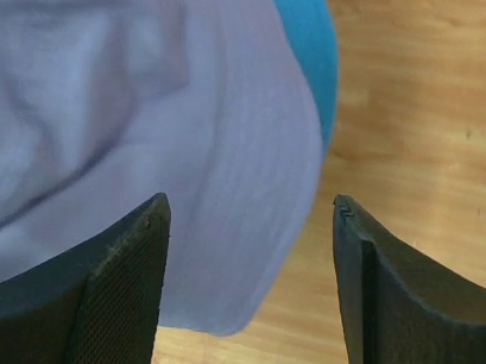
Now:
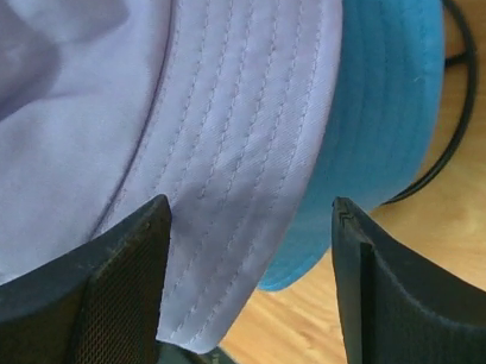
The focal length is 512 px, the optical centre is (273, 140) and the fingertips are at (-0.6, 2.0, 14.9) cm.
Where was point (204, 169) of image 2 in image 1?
[246, 199]
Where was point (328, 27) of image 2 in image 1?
[309, 106]
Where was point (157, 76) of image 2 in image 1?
[214, 129]
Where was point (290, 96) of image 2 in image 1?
[297, 150]
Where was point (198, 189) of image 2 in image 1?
[240, 217]
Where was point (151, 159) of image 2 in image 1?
[212, 192]
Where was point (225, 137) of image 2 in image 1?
[259, 177]
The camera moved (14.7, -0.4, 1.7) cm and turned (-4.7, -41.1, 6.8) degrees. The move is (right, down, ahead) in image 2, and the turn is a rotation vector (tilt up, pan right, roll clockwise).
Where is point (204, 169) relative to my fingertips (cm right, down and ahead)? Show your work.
Match in image 1: (246, 199)
Lens distortion: small
With the camera's turn undone = (246, 199) rotated by (4.7, 41.1, -6.8) degrees = (679, 142)
Disparity in x = 679 − 204 = 475 px
Pixels from centre = 679 − 273 = 406 px
Depth = (focal length × move right − pixels from centre × move ahead) / disparity = (512 × 14.7 − 406 × 1.7) / 475 = (7526.4 − 690.2) / 475 = 6836.2 / 475 = 14.4 cm
Right of the camera = (x − centre x) × depth / focal length = (204 − 273) × 14.4 / 512 = -1.9 cm
Down from the camera = (y − centre y) × depth / focal length = (169 − 140) × 14.4 / 512 = 0.8 cm
Offset = (right, down, depth) − fingertips = (-1.9, 0.8, 14.4) − (-0.6, 2.0, 14.9) = (-1.3, -1.2, -0.5) cm
If I closed now, would that point be between the fingertips? maybe
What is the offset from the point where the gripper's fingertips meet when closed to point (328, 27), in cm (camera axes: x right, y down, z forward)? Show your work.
Match in image 1: (309, 106)
Lens distortion: small
With the camera's turn undone = (309, 106) rotated by (4.7, 41.1, -6.8) degrees = (779, 4)
Disparity in x = 779 − 328 = 451 px
Pixels from centre = 779 − 273 = 506 px
Depth = (focal length × move right − pixels from centre × move ahead) / disparity = (512 × 14.7 − 506 × 1.7) / 451 = (7526.4 − 860.2) / 451 = 6666.2 / 451 = 14.8 cm
Right of the camera = (x − centre x) × depth / focal length = (328 − 273) × 14.8 / 512 = 1.6 cm
Down from the camera = (y − centre y) × depth / focal length = (27 − 140) × 14.8 / 512 = -3.3 cm
Offset = (right, down, depth) − fingertips = (1.6, -3.3, 14.8) − (-0.6, 2.0, 14.9) = (2.2, -5.3, -0.1) cm
If I closed now, would that point be between the fingertips? no
